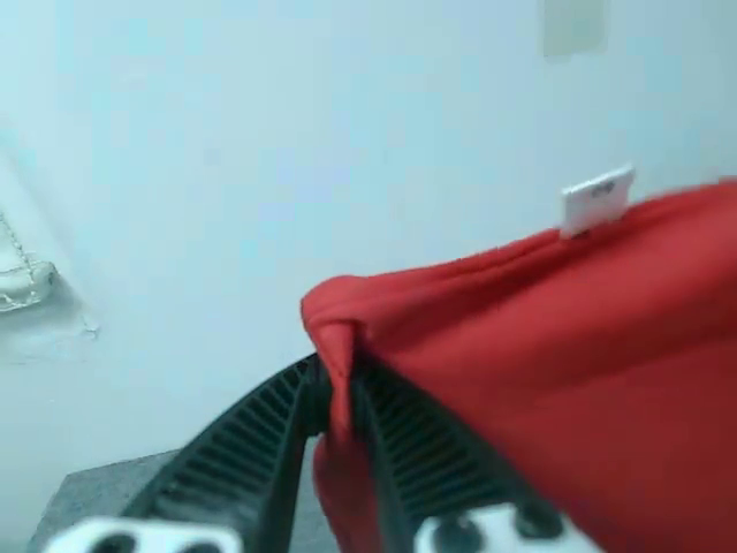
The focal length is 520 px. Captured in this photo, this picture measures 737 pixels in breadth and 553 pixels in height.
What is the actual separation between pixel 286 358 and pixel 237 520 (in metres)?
0.550

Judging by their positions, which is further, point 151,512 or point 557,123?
point 557,123

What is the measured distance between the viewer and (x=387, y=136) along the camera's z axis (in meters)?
0.515

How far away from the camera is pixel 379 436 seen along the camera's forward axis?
0.101 m

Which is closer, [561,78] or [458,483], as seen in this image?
[458,483]

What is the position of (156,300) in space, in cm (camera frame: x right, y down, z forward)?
(-23.3, 2.4, 57.2)

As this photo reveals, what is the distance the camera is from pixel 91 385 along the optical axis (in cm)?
61.6

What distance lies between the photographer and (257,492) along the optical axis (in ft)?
0.279

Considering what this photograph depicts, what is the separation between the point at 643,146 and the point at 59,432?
746 mm

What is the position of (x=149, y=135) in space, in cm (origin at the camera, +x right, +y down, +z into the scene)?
(-20.7, -13.5, 49.3)

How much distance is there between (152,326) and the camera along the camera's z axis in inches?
23.11

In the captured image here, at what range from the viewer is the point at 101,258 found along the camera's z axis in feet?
1.789

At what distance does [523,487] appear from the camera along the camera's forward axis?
8.4cm

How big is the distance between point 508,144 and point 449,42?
0.116m

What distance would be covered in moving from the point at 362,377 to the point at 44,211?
51.4 centimetres

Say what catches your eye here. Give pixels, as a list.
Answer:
- white tag (595,199)

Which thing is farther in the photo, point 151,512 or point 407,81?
point 407,81

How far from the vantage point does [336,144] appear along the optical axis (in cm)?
51.4
